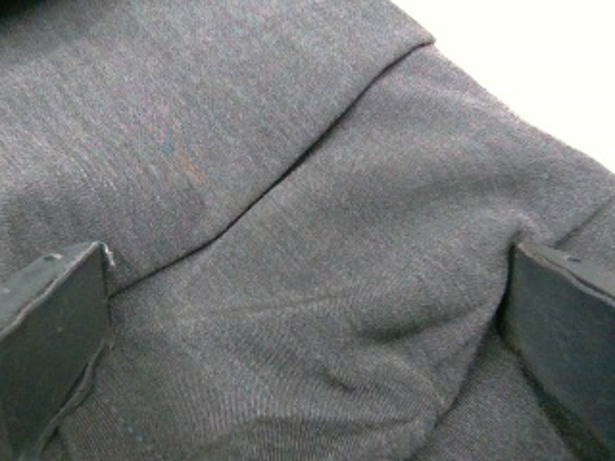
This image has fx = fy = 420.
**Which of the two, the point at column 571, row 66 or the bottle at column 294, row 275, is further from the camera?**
bottle not found

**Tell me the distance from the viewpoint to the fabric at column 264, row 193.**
roughly 105 millimeters

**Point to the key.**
no key visible

